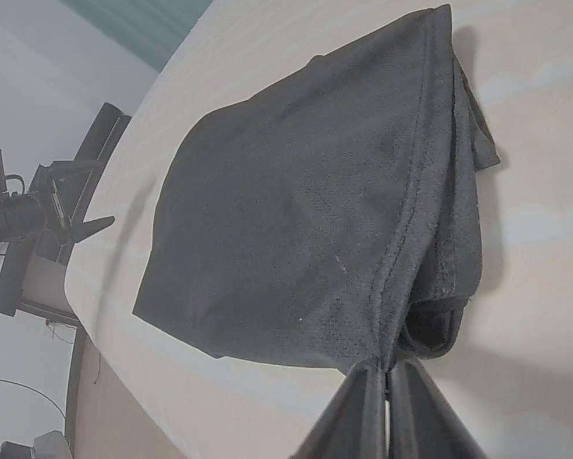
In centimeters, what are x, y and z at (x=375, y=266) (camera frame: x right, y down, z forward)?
(3.2, 1.4, 10.9)

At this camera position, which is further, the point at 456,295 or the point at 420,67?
the point at 420,67

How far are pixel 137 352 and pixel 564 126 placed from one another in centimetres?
38.5

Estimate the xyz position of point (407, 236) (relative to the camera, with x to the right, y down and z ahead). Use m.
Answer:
(0.044, 0.003, 0.104)

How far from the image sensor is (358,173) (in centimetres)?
13.2

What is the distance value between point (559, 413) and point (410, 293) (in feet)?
0.214

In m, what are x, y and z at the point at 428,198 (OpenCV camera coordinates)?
(0.052, -0.011, 0.104)

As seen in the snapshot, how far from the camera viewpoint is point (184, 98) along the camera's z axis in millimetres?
551

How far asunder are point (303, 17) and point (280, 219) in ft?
0.964

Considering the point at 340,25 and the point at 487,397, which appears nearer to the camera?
the point at 487,397

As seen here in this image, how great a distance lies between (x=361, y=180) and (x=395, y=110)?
0.126 ft

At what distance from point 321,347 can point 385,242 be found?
0.048 meters

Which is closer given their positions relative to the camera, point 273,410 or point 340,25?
point 273,410

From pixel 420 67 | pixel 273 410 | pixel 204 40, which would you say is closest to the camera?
pixel 420 67

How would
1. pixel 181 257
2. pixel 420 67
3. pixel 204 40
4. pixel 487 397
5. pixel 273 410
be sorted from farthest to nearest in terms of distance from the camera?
pixel 204 40 → pixel 181 257 → pixel 273 410 → pixel 420 67 → pixel 487 397

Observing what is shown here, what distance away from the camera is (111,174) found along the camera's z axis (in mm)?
853

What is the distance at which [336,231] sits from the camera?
0.433 feet

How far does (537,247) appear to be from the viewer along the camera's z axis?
8.4 cm

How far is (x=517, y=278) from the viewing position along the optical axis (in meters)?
0.087

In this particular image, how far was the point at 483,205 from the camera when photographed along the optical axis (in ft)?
0.341

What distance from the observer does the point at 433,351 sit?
0.097 meters

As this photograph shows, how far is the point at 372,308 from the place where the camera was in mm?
104

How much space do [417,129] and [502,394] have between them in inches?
4.29
